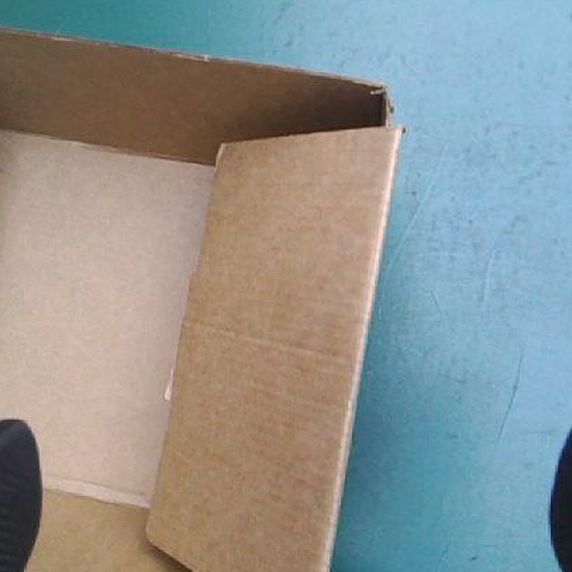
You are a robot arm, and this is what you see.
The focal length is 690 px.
Can you tell me the distance from the gripper's fingers to the box located at <65, 296>? In cm, please.

Estimated at 26 cm.

